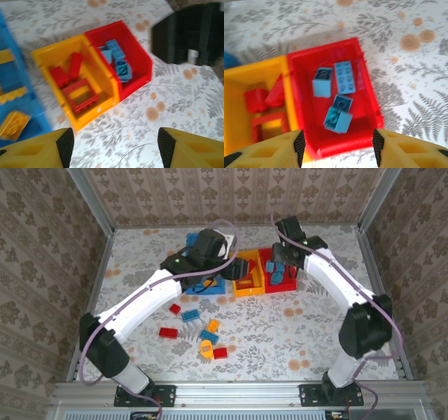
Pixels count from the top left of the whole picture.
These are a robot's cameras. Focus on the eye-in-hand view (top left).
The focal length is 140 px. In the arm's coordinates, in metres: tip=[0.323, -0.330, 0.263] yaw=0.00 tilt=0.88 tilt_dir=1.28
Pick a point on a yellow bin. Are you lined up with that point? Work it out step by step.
Yellow bin: at (56, 57)
Spot straight below the gripper: (81, 138)
Error right in the image ≈ -0.073 m
Error up in the image ≈ 0.171 m
Image right, in the arm's axes = (cos(yaw), sin(yaw)) = (cos(0.00), sin(0.00)) = (1.000, 0.000)
Image up, in the arm's axes = (-sin(yaw), cos(yaw)) = (0.000, 1.000)
Move = error right × image right + error up × image up = -0.073 × (1.000, 0.000) + 0.171 × (0.000, 1.000) = (-0.073, 0.171) m
Goal = tip + move = (0.323, -0.330) + (-0.073, 0.171) = (0.250, -0.159) m
Length of the move = √((-0.073)² + 0.171²) = 0.186 m
Lined up (within 0.02 m)? 0.186 ≥ 0.02, so no
